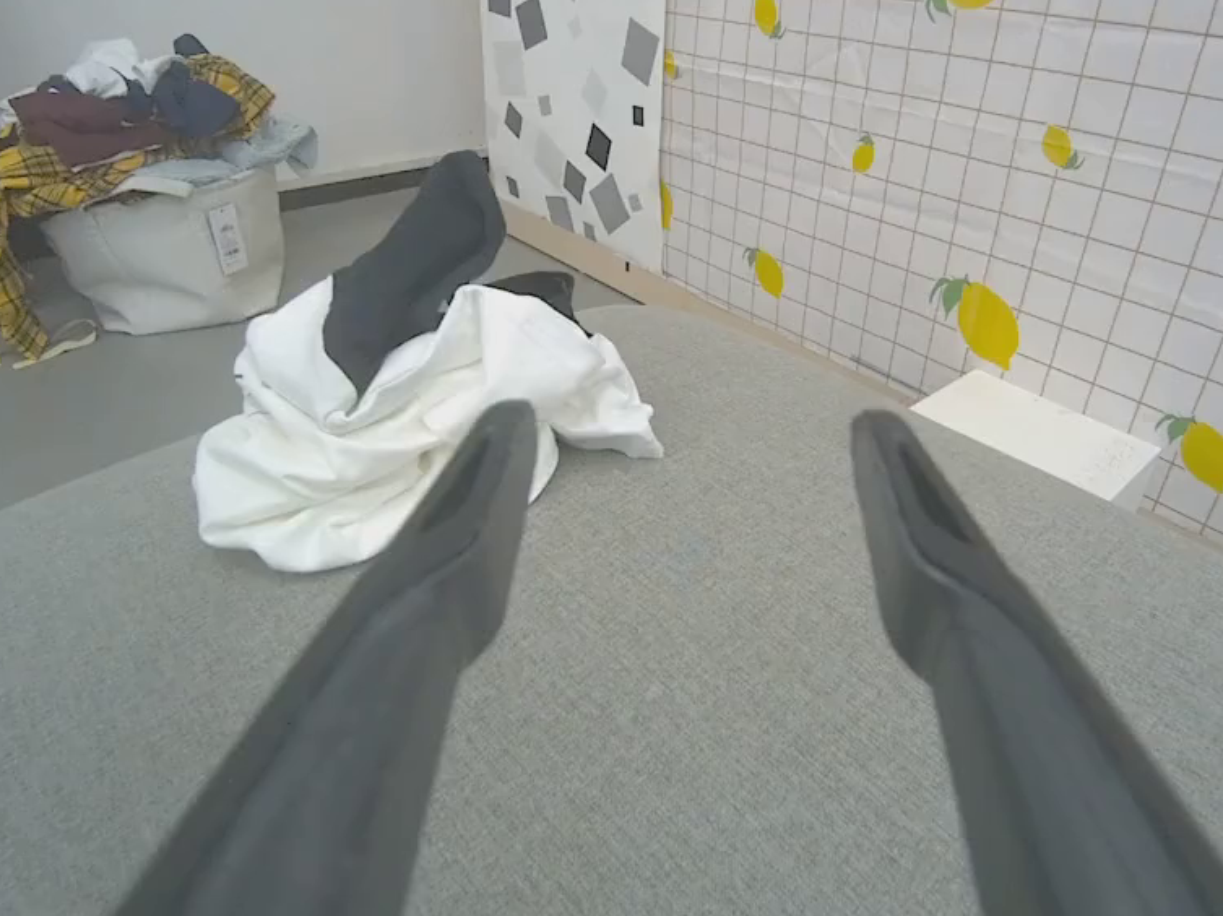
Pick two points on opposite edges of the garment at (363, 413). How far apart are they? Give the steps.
True size ≈ 18.2 cm
Endpoints: (194, 474), (583, 336)
Size in pixels = sqrt((583 - 194)^2 + (474 - 336)^2) = 413 px
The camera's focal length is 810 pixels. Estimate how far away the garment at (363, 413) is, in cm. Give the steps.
Distance = focal length * true size / size in pixels = 810 * 18.2 / 413 = 35.7 cm
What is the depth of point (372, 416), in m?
0.34
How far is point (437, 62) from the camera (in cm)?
194.4
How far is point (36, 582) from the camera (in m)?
0.34
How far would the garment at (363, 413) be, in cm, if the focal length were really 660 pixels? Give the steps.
Distance = focal length * true size / size in pixels = 660 * 18.2 / 413 = 29.1 cm
